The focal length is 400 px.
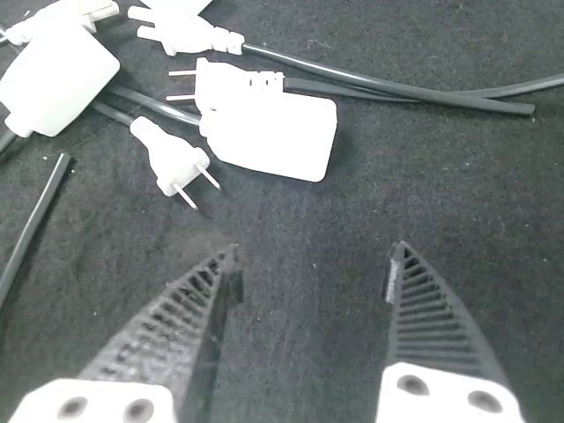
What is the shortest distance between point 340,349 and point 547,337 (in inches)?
2.97

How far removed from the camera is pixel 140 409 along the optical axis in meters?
0.07

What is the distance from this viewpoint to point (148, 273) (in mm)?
171

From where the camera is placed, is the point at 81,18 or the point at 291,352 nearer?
the point at 291,352

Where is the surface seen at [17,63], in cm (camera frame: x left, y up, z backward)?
(11.6, 6.4, -17.8)

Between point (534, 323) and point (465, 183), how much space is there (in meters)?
0.06

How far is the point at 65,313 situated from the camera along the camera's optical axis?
170mm

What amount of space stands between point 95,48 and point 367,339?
6.54 inches

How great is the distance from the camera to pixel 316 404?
0.490ft

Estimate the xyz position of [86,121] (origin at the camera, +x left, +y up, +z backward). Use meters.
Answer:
(0.092, 0.041, -0.194)

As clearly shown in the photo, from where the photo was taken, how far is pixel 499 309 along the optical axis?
0.15m

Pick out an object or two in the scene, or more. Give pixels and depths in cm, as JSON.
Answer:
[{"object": "white plugs", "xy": [167, 159], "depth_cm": 17.3}]

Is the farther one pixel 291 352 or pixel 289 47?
pixel 289 47

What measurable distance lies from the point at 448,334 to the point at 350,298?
68mm

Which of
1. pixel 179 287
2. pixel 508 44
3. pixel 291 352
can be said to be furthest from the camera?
pixel 508 44

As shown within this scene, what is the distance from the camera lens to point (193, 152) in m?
0.17

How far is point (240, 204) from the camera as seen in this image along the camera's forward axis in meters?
0.17

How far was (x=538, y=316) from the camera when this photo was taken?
14.9cm
